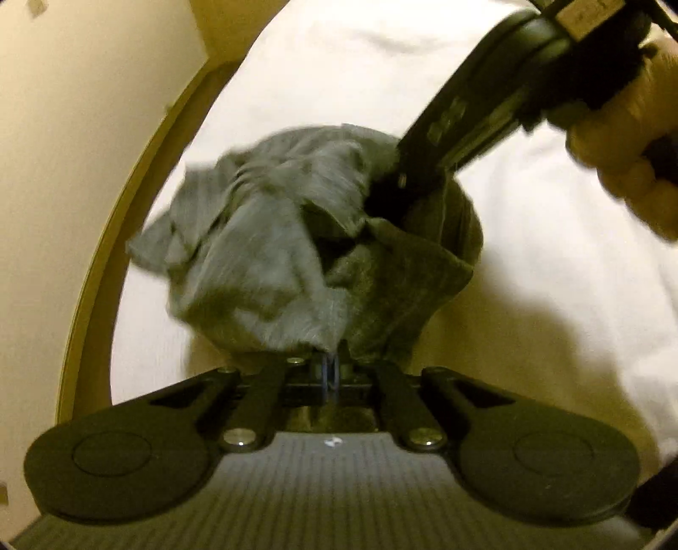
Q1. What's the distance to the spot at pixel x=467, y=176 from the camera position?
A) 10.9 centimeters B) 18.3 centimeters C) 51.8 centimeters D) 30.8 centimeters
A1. D

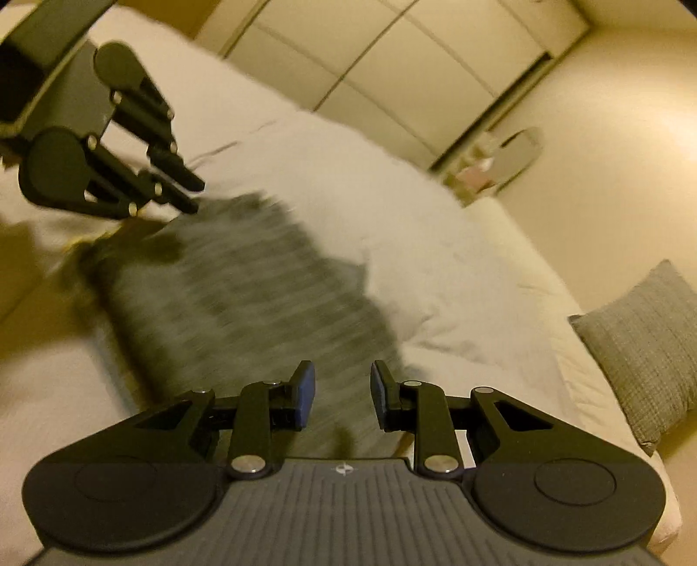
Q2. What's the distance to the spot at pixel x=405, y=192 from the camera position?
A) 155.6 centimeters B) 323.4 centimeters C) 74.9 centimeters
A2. C

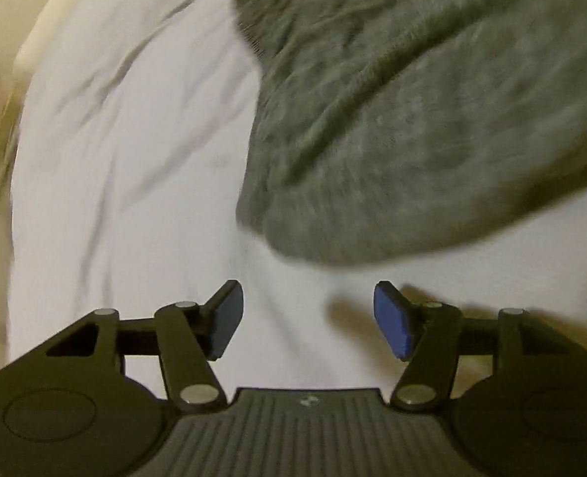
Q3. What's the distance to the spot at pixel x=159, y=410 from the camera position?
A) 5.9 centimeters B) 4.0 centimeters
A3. A

